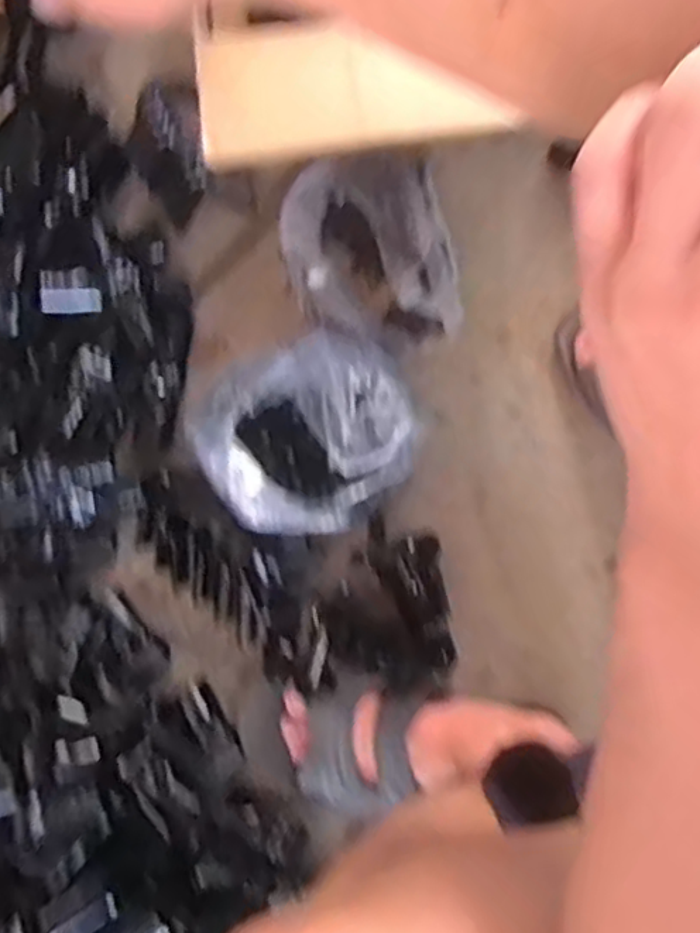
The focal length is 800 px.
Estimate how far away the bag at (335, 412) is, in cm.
68.9
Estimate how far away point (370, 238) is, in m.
0.74
